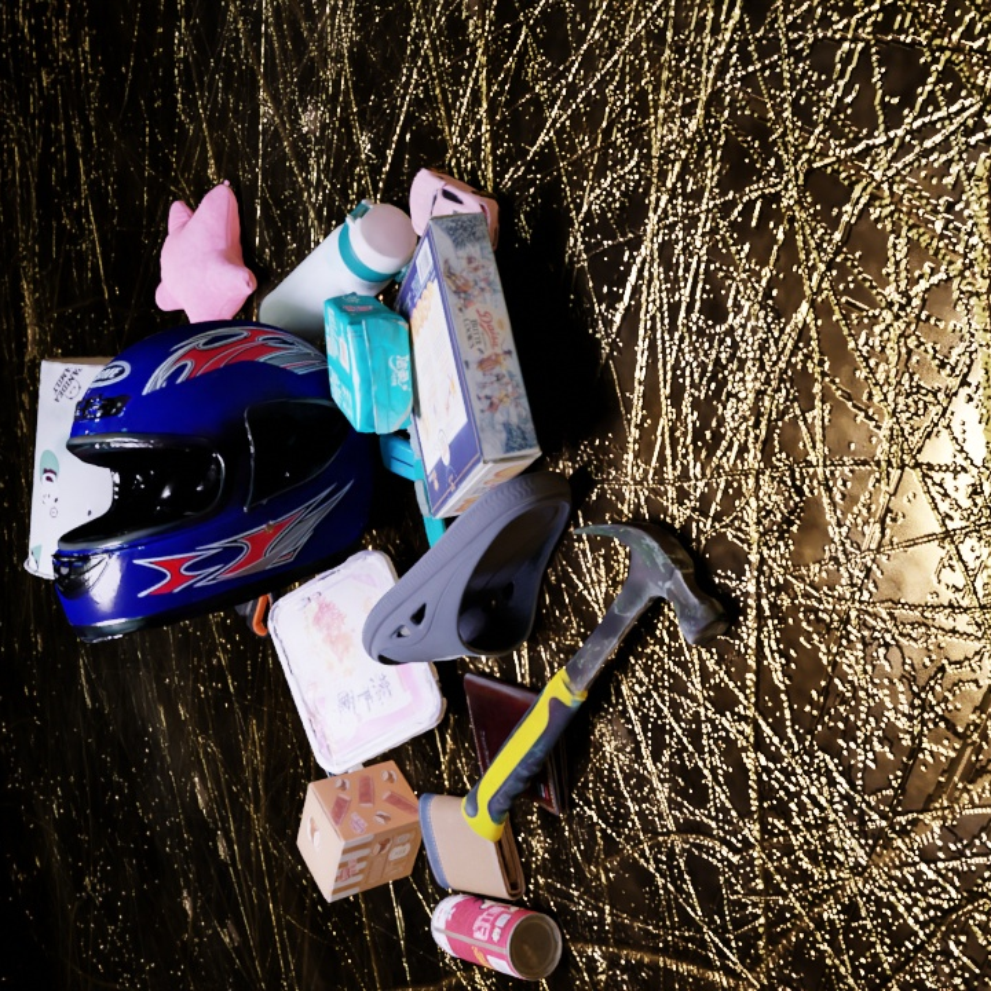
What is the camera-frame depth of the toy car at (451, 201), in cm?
98.2
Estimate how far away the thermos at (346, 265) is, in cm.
112.9
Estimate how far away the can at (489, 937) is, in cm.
107.8
